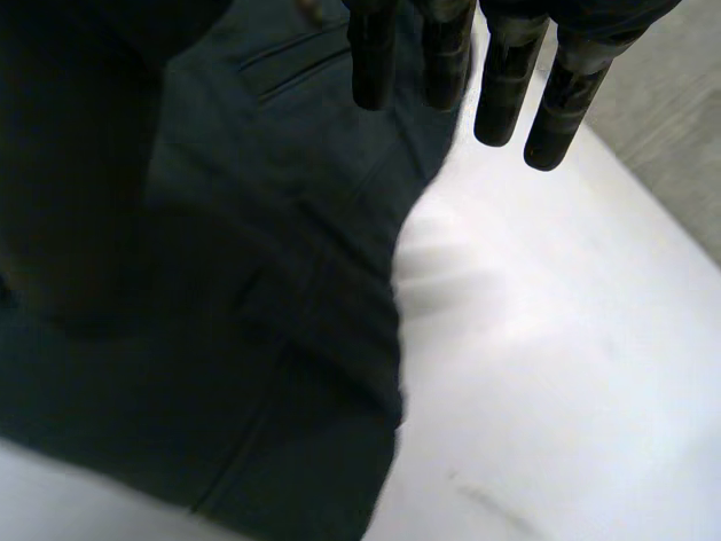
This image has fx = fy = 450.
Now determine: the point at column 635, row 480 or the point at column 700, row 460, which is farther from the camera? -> the point at column 700, row 460
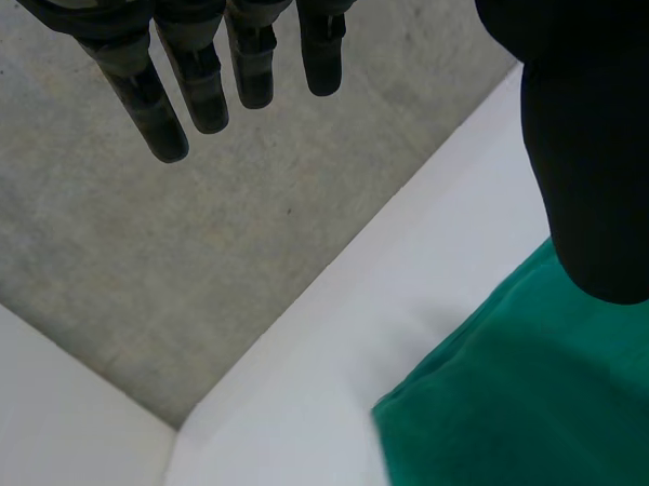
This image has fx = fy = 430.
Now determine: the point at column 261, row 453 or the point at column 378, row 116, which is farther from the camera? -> the point at column 378, row 116
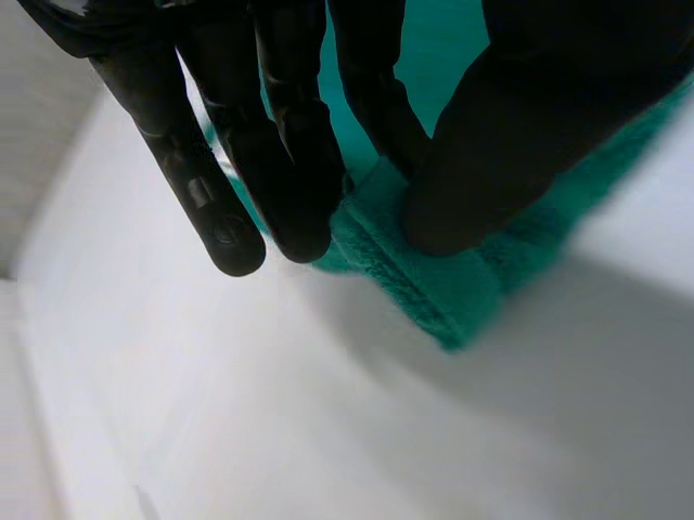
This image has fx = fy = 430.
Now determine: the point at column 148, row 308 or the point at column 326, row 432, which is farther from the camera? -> the point at column 148, row 308
